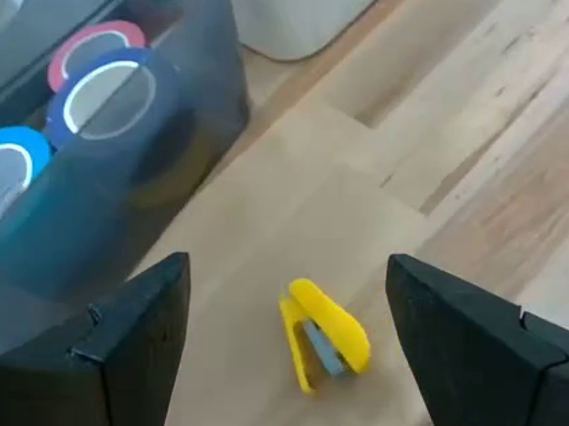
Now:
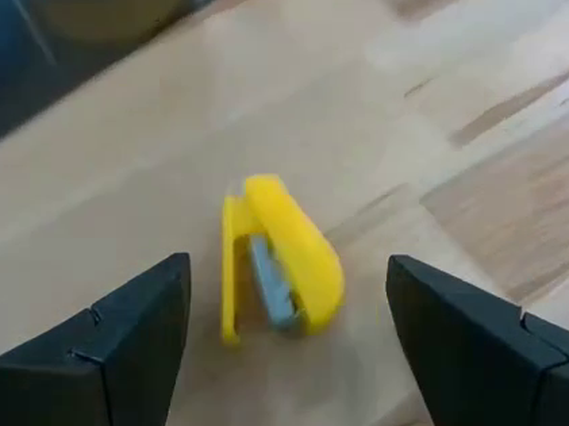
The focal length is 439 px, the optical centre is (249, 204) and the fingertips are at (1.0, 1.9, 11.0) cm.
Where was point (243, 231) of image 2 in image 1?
[297, 319]
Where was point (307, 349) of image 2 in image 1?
[358, 389]
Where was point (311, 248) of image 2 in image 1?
[339, 318]
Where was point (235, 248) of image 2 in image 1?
[295, 332]
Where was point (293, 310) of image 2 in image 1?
[341, 363]
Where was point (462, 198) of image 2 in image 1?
[437, 254]
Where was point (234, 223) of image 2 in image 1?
[290, 316]
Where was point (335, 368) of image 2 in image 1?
[379, 396]
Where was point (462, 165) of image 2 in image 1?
[432, 230]
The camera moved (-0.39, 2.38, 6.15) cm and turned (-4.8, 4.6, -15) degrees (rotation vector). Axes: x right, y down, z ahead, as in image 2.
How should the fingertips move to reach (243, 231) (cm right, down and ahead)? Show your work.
Match in image 1: (297, 319)
Lens distortion: small
With the camera's turn undone = (297, 319) rotated by (4.8, -4.6, 15) degrees = (235, 284)
Disparity in y = 284 - 231 = 53 px
Pixels from centre = 284 - 204 = 80 px
Depth = (focal length * move down - pixels from centre * move ahead) / disparity = (439 * 2.38 - 80 * 6.15) / 53 = (1044.82 - 492) / 53 = 552.82 / 53 = 10.4 cm
Right of the camera = (x - centre x) * depth / focal length = (243 - 249) * 10.4 / 439 = -0.1 cm
Down from the camera = (y - centre y) * depth / focal length = (231 - 204) * 10.4 / 439 = 0.6 cm
Offset = (right, down, depth) - fingertips = (-0.1, 0.6, 10.4) - (1.0, 1.9, 11.0) = (-1.1, -1.3, -0.6) cm
Is that point where the fingertips would close? maybe
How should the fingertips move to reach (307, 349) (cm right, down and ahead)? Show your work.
Match in image 1: (358, 389)
Lens distortion: small
With the camera's turn undone = (358, 389) rotated by (4.8, -4.6, 15) degrees = (274, 362)
Disparity in x = 274 - 307 = -33 px
Pixels from centre = 274 - 249 = 25 px
Depth = (focal length * move right - pixels from centre * move ahead) / disparity = (439 * (-0.39) - 25 * 6.15) / (-33) = (-171.21 - 153.75) / (-33) = -324.96 / (-33) = 9.8 cm
Right of the camera = (x - centre x) * depth / focal length = (307 - 249) * 9.8 / 439 = 1.3 cm
Down from the camera = (y - centre y) * depth / focal length = (349 - 204) * 9.8 / 439 = 3.2 cm
Offset = (right, down, depth) - fingertips = (1.3, 3.2, 9.8) - (1.0, 1.9, 11.0) = (0.3, 1.3, -1.2) cm
Is that point where the fingertips would close? yes
